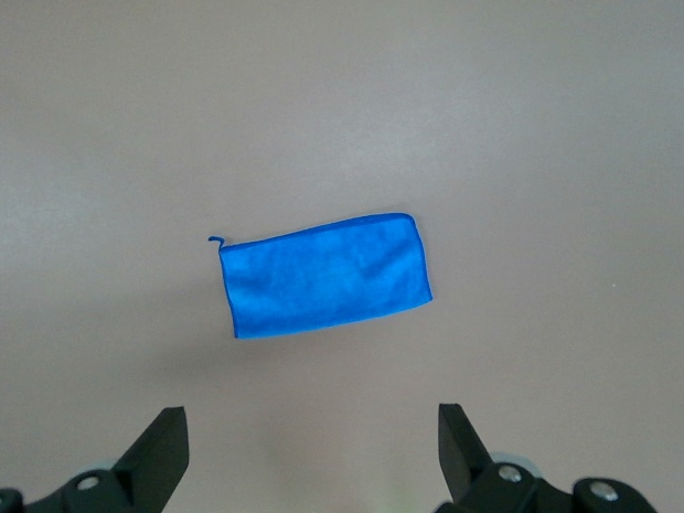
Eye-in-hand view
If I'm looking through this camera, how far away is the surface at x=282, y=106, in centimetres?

The depth is 59.8 cm.

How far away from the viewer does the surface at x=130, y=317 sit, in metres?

Around 0.636 m.

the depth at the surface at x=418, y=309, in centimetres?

It's roughly 63.8 cm from the lens.

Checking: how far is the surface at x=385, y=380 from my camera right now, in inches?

Its depth is about 25.7 in.

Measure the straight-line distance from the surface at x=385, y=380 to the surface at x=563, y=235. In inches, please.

About 13.4 in.

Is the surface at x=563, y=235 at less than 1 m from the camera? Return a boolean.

true

